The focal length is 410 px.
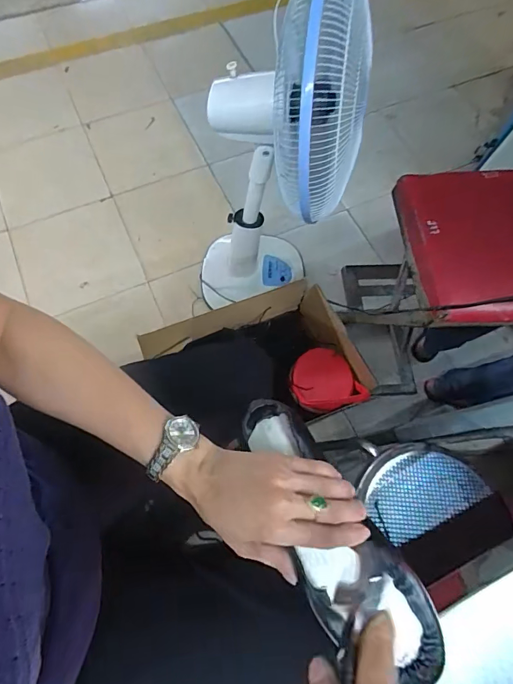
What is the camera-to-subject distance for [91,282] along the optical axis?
134.3 cm

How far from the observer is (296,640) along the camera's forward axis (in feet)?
1.497

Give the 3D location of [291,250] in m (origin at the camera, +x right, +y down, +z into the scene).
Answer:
(0.116, -0.333, 1.461)

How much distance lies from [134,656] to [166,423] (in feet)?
0.902

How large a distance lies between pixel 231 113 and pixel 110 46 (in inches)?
54.98

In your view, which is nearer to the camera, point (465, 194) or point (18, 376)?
point (18, 376)

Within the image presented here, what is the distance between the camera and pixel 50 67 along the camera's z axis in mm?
1545

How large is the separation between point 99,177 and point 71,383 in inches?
56.81

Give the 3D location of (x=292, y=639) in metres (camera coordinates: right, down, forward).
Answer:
(0.032, 0.301, 0.457)

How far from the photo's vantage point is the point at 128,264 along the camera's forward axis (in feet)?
4.507

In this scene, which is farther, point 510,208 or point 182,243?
point 182,243

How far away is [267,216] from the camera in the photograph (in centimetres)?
144.5

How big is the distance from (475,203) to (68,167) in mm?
1411

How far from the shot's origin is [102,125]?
5.078ft

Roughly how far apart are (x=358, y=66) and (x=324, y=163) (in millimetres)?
157

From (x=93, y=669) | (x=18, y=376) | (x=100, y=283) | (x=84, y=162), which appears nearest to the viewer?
(x=18, y=376)

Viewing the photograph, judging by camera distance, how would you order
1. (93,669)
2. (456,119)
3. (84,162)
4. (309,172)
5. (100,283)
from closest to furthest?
(93,669), (309,172), (100,283), (84,162), (456,119)

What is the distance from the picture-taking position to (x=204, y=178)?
1503 mm

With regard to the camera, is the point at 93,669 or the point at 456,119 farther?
the point at 456,119

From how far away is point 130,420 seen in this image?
0.334m

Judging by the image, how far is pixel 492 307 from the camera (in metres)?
0.692

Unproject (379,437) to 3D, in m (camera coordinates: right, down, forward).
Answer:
(0.268, 0.208, 0.991)

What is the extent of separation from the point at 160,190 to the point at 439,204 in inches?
41.90
